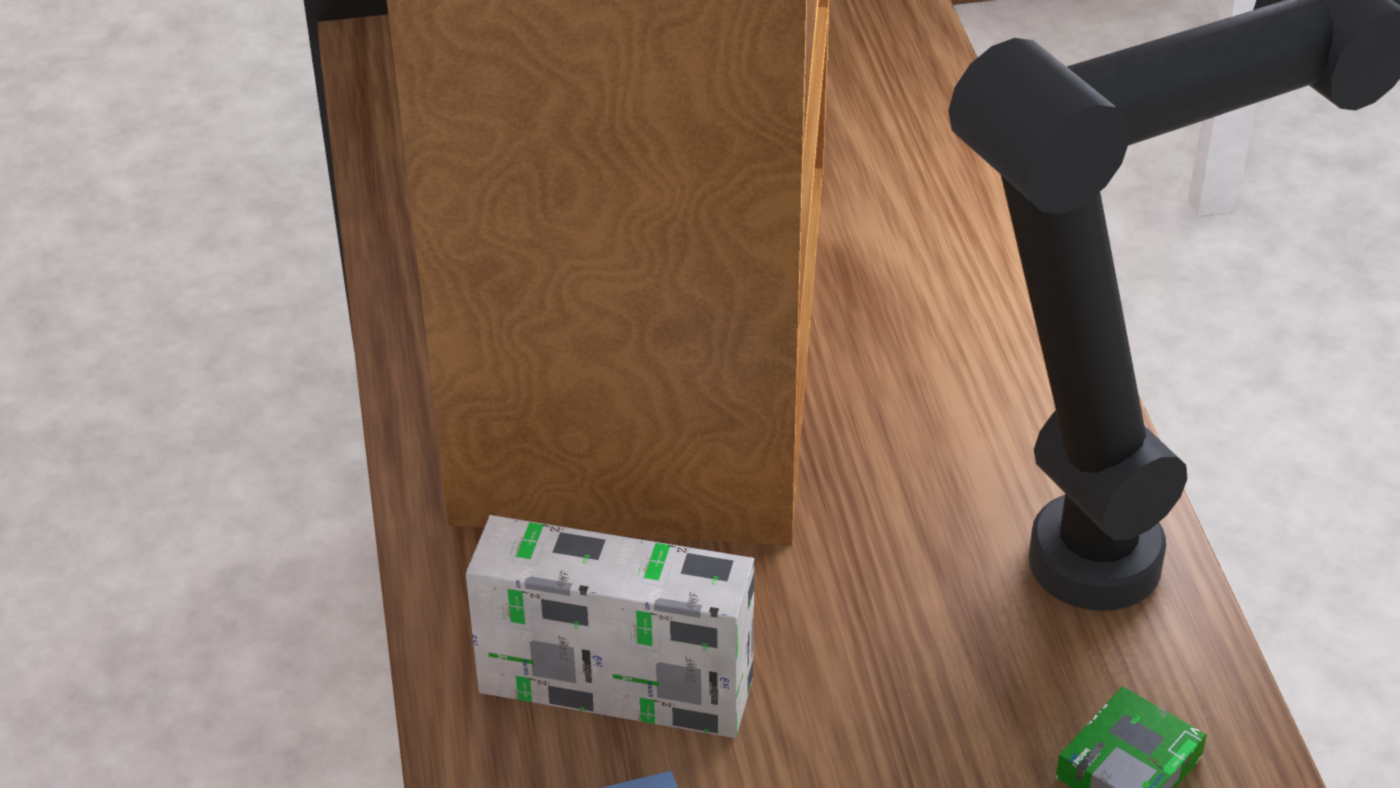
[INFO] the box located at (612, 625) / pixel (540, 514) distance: 0.22 m
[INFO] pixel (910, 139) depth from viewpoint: 2.25 m
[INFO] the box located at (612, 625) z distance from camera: 1.66 m
